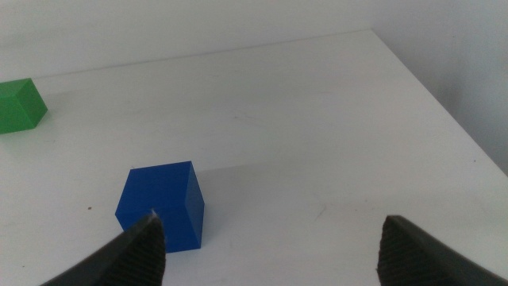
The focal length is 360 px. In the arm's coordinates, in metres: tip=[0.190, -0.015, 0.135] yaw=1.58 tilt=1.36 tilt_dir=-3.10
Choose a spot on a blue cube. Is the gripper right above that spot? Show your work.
Blue cube: at (163, 206)
Spot straight below the gripper: below the picture
Offset right in the picture ~ -0.078 m
Offset up in the picture ~ 0.103 m
Picture right, in the arm's axes = (cos(yaw), sin(yaw)) = (cos(1.58), sin(1.58)) = (-0.009, 1.000)
Picture up, in the arm's axes = (-sin(yaw), cos(yaw)) = (-1.000, -0.009)
Move = offset right * picture right + offset up * picture up = -0.078 * (-0.009, 1.000) + 0.103 * (-1.000, -0.009) = (-0.102, -0.079) m
Goal = tip + move = (0.190, -0.015) + (-0.102, -0.079) = (0.088, -0.094) m
Length of the move = sqrt((-0.102)**2 + (-0.079)**2) = 0.129 m
Lined up (within 0.02 m)? 0.129 >= 0.02, so no
